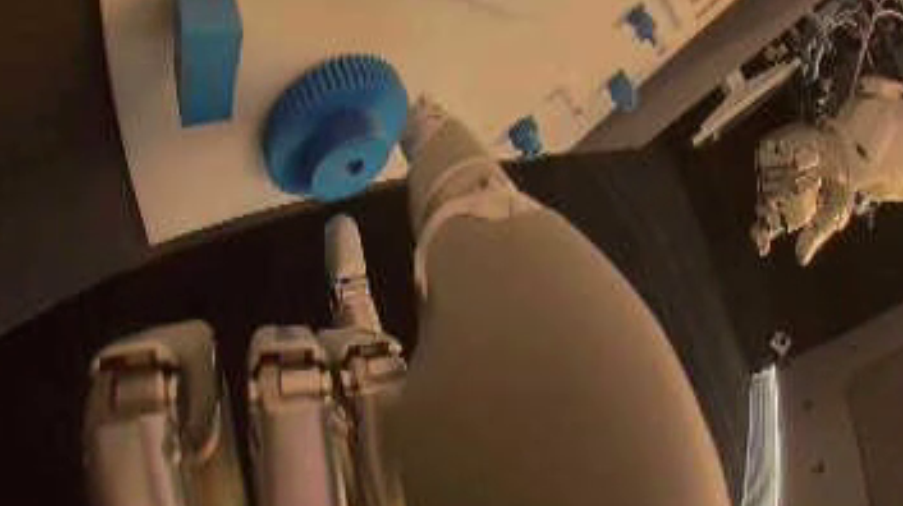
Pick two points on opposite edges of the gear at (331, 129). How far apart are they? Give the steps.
Physical size: about 5.3 cm
Edge pixels: (290, 192), (379, 58)
Apparent size = sqrt((379 - 290)^2 + (192 - 58)^2) = 161 px
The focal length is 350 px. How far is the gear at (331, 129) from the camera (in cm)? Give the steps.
Distance from the camera = focal length * physical size / apparent size = 350 * 5.3 / 161 = 11.5 cm
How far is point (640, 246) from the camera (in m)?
1.278
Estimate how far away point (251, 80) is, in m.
0.090
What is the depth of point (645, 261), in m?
1.269
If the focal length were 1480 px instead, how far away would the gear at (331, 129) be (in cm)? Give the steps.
Distance from the camera = focal length * physical size / apparent size = 1480 * 5.3 / 161 = 48.7 cm
